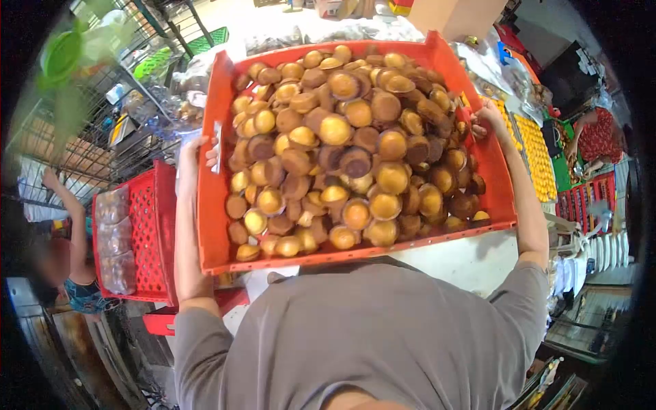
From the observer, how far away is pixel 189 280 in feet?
0.913

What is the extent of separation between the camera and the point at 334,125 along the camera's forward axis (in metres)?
0.283

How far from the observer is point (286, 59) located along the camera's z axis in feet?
1.337

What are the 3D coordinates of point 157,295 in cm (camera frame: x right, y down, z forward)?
(-64.8, 34.3, 58.7)

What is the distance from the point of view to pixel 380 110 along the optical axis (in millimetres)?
286

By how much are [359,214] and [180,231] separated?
0.292 meters

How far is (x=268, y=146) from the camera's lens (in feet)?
1.067

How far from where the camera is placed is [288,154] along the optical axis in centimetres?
29.6

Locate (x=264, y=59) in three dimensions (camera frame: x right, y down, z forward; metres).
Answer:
(-0.140, -0.362, 0.405)

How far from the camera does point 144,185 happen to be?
0.633 meters

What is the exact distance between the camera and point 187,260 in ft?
0.927

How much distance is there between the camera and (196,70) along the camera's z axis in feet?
1.696

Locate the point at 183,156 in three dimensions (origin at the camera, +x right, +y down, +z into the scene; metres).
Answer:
(-0.220, -0.083, 0.275)
